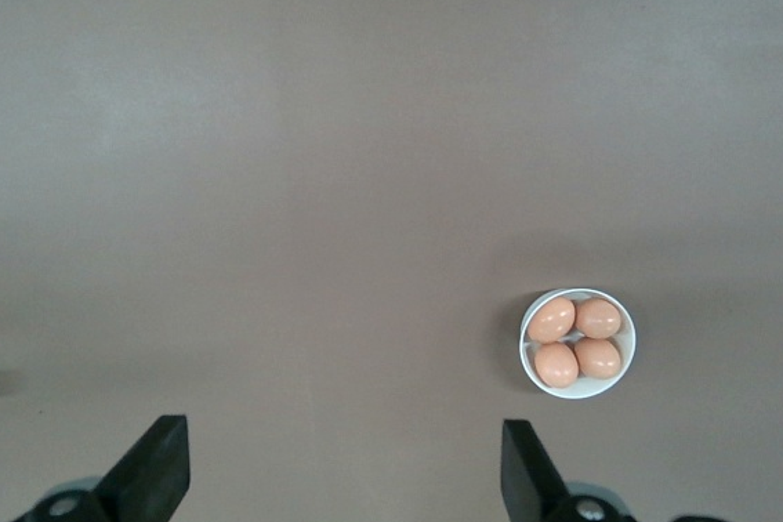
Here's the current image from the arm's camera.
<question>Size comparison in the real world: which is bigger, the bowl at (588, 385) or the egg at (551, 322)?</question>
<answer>the bowl</answer>
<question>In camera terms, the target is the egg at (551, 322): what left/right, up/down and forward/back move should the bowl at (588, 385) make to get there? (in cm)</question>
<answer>4.6 cm left, then 7.0 cm up, then 2.0 cm back</answer>
